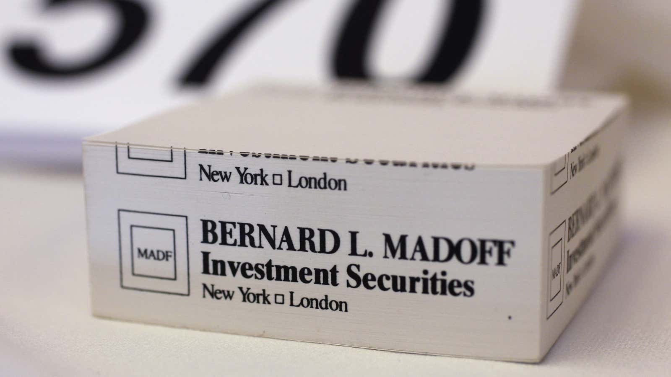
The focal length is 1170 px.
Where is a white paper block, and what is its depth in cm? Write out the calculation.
Pixel: (361, 216)
Endpoints: (91, 224), (615, 212)
Size in the image = sqrt((615 - 91)^2 + (224 - 212)^2) = 524 px
Real size ≈ 10.0 cm
Distance = focal length * real size / size in the image = 1170 * 10.0 / 524 = 22.3 cm
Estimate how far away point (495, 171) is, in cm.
20.9
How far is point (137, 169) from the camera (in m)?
0.23
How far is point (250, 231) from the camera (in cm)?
22.3
